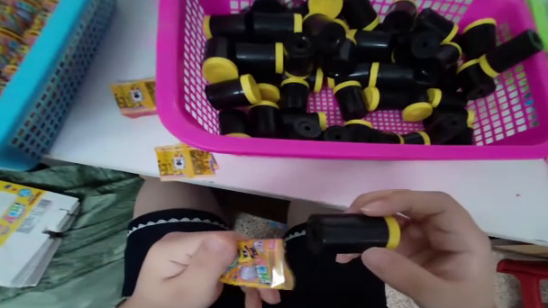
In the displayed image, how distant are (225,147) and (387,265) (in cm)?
15.1

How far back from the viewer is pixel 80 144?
30.9cm

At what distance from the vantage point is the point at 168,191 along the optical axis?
0.516 m

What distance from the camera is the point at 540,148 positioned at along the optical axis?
0.789 feet

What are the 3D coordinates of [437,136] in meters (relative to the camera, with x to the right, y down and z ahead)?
(0.169, -0.025, 0.302)

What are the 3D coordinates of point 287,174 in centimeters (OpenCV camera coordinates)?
(1.4, 2.9, 30.9)

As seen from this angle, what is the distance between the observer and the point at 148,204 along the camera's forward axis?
1.649ft

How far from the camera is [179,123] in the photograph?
0.738 feet

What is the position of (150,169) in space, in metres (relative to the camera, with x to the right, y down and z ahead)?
(-0.121, 0.022, 0.302)

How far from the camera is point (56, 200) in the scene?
2.329 feet

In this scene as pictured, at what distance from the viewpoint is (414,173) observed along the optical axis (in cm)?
31.9

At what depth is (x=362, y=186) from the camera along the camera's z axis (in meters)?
0.314

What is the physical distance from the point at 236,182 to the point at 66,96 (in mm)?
179

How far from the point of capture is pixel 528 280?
2.765ft
